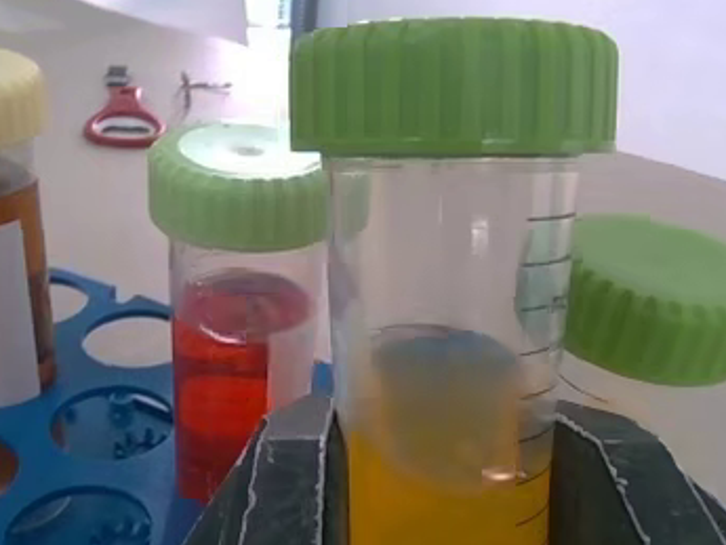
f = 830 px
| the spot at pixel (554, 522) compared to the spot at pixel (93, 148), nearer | The spot at pixel (554, 522). |
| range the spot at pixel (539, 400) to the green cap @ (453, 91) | 33 mm. |
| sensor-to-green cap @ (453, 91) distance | 72 mm. |
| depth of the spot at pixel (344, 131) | 78 mm. |
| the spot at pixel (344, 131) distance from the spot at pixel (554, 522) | 49 mm. |
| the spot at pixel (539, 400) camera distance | 85 mm. |
